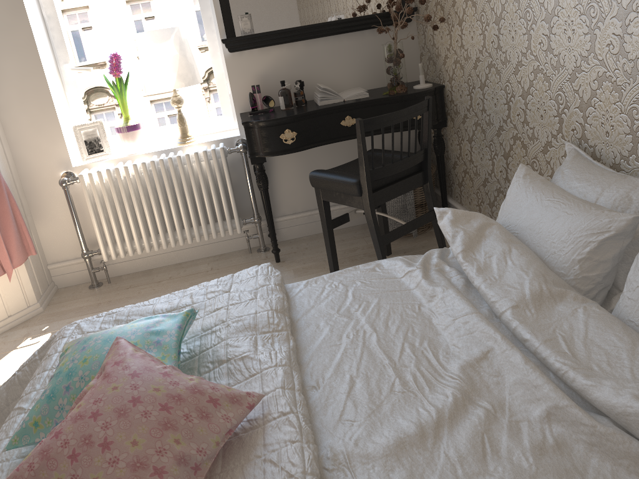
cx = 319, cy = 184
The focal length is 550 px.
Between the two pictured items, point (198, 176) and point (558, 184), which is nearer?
point (558, 184)

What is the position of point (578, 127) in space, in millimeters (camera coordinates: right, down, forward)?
(875, -191, 1858)

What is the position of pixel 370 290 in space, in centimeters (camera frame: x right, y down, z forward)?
(15, 31, 163)

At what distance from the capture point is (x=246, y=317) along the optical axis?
145 cm

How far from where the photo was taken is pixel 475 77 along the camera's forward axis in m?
2.57

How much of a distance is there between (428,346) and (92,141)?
2.47m

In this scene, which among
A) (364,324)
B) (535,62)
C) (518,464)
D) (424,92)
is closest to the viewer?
(518,464)

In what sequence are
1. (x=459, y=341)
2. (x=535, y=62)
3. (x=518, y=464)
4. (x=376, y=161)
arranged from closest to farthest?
(x=518, y=464), (x=459, y=341), (x=535, y=62), (x=376, y=161)

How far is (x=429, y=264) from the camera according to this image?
1685mm

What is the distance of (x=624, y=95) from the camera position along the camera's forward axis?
1.61 meters

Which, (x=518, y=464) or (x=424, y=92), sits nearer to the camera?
(x=518, y=464)

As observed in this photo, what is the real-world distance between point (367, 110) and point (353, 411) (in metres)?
1.97

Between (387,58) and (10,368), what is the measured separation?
236 cm

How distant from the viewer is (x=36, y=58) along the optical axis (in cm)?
292

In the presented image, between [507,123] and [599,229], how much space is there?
3.45ft

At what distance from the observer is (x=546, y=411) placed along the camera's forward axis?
1.02 metres

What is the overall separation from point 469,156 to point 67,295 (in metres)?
2.36

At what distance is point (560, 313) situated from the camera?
49.5 inches

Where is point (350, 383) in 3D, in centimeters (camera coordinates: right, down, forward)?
(7, 45, 123)

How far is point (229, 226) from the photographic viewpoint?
125 inches

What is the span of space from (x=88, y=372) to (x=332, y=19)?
2.41 m

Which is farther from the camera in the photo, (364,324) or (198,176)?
(198,176)

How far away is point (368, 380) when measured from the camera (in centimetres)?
123
